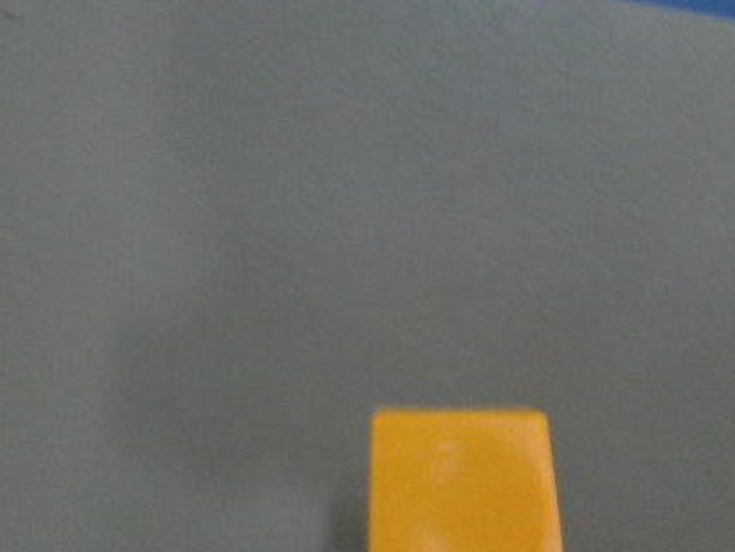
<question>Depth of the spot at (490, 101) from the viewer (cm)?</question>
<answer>21.0 cm</answer>
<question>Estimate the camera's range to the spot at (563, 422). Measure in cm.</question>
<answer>20.6 cm</answer>
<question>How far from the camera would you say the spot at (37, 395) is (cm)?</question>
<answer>21.0 cm</answer>
